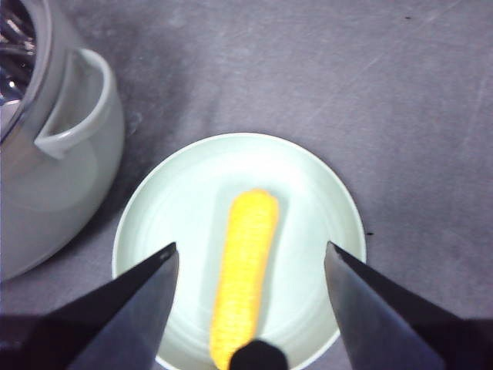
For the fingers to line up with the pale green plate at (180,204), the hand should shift 6 cm left.
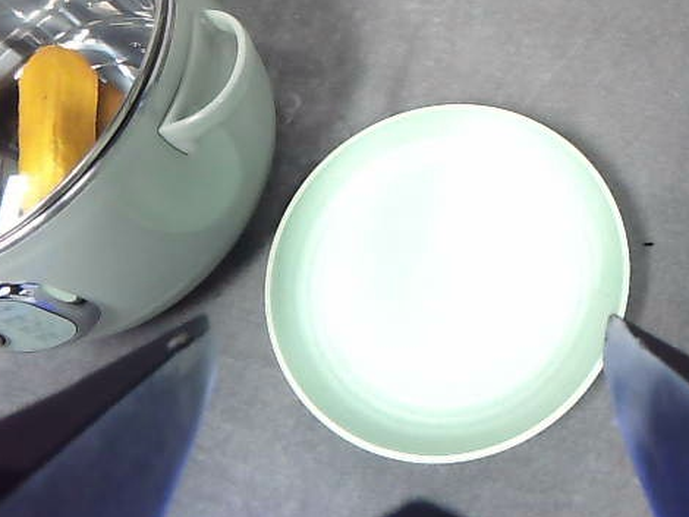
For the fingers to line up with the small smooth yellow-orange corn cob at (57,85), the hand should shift 21 cm left.
